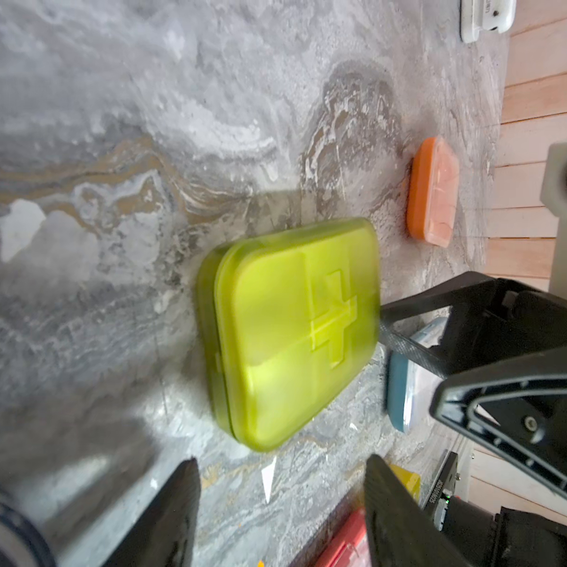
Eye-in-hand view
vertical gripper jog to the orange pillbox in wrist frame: Up by 4.2cm
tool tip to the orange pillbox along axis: 16.4cm
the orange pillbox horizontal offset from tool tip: Right by 10.6cm
